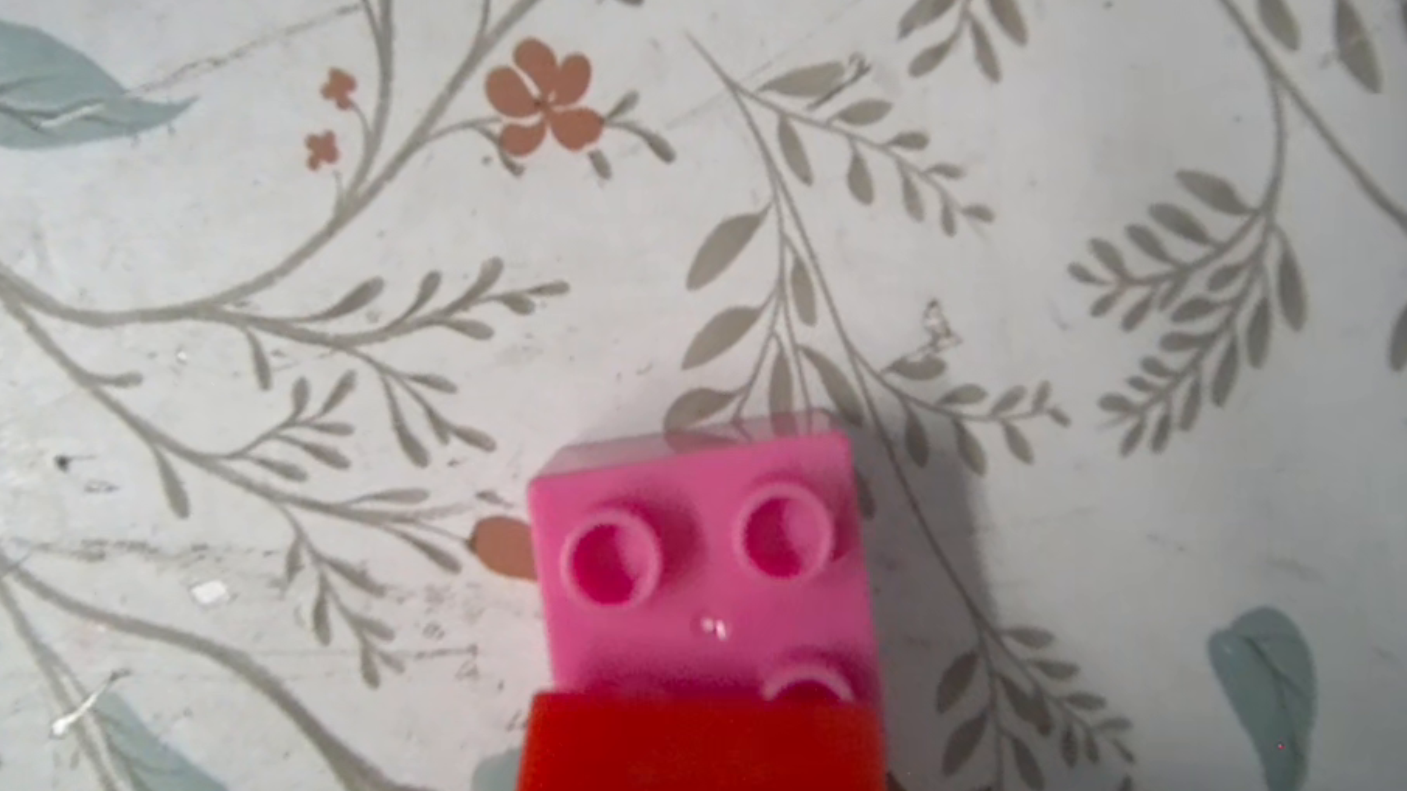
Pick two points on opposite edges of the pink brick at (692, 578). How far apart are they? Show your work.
Actual size ≈ 3.2 cm
Edges: (540, 588), (865, 568)
Apparent size = √((865 - 540)² + (588 - 568)²) = 326 px
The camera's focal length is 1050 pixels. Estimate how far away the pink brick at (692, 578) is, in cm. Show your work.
Depth = focal length × actual size / apparent size = 1050 × 3.2 / 326 = 10.3 cm
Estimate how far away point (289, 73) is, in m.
0.119
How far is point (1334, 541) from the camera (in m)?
0.122
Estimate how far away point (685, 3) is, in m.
0.119
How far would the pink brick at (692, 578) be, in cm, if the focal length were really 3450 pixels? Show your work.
Depth = focal length × actual size / apparent size = 3450 × 3.2 / 326 = 33.9 cm
